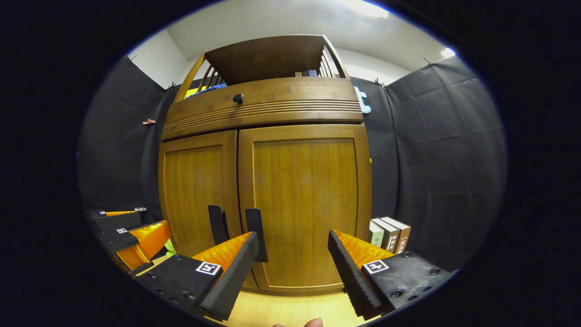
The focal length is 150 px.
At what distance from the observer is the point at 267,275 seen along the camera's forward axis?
10.98 inches

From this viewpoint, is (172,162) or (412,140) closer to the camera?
(172,162)

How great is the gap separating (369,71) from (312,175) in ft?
4.92

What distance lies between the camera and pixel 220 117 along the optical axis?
0.31 m

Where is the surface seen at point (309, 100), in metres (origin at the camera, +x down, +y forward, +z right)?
(-0.172, 0.297, 0.042)

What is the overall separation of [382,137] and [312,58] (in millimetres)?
739

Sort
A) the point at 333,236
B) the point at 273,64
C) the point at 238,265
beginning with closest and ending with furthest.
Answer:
1. the point at 238,265
2. the point at 333,236
3. the point at 273,64

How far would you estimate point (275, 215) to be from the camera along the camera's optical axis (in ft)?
0.94

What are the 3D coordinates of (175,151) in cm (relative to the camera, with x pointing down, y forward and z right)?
(-4.7, 30.8, -32.0)

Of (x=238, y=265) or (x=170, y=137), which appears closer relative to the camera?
(x=238, y=265)

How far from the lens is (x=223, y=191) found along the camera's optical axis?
11.61 inches

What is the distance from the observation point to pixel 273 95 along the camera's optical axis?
0.30 m

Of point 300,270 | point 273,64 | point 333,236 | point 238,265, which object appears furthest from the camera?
point 273,64

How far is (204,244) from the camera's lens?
28.7 centimetres

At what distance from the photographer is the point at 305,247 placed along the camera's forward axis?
27.9cm

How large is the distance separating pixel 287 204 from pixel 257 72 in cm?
81.7

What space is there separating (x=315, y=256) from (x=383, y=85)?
145.9 centimetres

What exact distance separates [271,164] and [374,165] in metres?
0.80

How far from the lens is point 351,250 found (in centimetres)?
9.3

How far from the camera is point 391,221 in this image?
15.72 inches

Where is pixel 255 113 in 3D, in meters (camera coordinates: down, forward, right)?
(-0.136, 0.301, -0.082)

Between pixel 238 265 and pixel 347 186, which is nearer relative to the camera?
pixel 238 265

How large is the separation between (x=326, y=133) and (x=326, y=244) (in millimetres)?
277
